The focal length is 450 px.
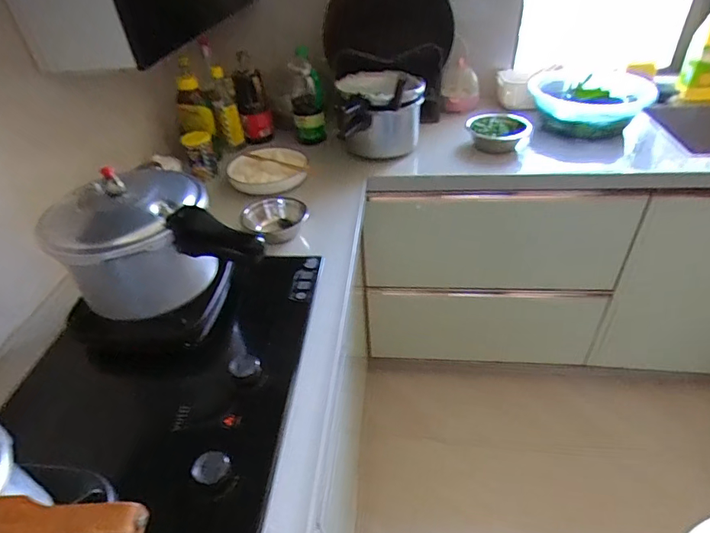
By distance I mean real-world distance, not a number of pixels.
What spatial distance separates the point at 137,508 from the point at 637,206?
4.206 feet

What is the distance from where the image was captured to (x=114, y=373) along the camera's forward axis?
2.657 feet

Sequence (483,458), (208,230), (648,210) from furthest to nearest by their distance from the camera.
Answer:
(483,458) > (648,210) > (208,230)

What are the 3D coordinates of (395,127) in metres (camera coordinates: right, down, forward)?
(0.111, -0.377, 1.216)

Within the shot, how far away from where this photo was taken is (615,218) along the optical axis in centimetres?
120.7

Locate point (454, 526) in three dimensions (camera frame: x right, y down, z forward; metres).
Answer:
(0.296, 0.772, 1.326)

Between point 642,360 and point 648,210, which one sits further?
point 642,360

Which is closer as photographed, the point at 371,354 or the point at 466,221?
the point at 466,221

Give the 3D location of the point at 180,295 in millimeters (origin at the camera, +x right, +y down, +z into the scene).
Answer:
(-284, 48, 726)

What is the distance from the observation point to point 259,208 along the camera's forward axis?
1.047 meters

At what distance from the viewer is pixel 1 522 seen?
1.134 feet

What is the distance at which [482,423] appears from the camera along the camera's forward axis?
1.519 meters

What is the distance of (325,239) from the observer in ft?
4.391

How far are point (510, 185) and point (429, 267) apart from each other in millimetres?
389

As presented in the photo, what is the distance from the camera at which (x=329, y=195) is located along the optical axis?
4.151 feet

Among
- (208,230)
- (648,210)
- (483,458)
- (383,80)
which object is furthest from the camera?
(483,458)

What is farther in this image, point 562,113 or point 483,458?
point 483,458

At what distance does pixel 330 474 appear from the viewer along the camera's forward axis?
4.444ft

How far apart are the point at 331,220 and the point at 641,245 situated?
0.868m

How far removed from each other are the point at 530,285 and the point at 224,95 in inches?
43.99

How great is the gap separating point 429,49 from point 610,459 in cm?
136.7

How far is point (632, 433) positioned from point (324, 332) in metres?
1.057

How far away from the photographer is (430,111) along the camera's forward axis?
1.559 meters
